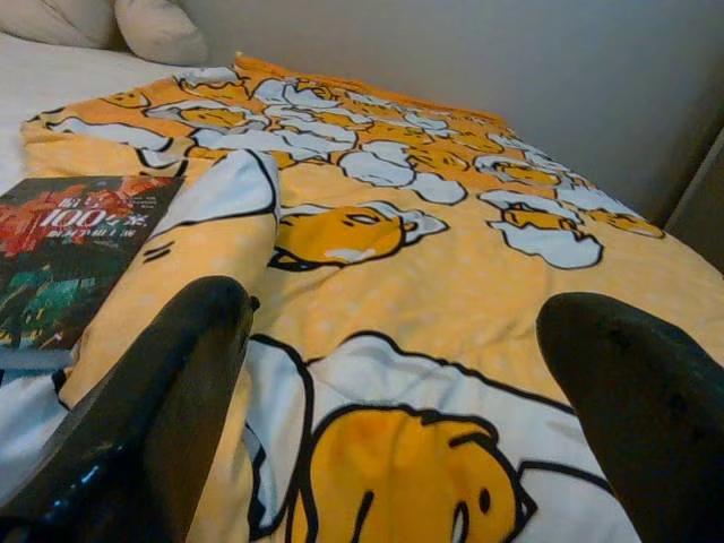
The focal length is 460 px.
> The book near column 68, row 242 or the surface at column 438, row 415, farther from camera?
book near column 68, row 242
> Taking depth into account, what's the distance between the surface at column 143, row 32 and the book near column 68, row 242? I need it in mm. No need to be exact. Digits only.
1012
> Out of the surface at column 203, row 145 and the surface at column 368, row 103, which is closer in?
surface at column 203, row 145
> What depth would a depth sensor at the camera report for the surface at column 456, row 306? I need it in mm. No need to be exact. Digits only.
356
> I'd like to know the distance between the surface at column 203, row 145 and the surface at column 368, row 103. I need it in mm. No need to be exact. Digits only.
607
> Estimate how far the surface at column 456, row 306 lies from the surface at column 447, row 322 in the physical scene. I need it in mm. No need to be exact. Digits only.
27
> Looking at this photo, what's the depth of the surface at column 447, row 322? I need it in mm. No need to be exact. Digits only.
334
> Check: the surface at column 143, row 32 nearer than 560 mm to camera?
no
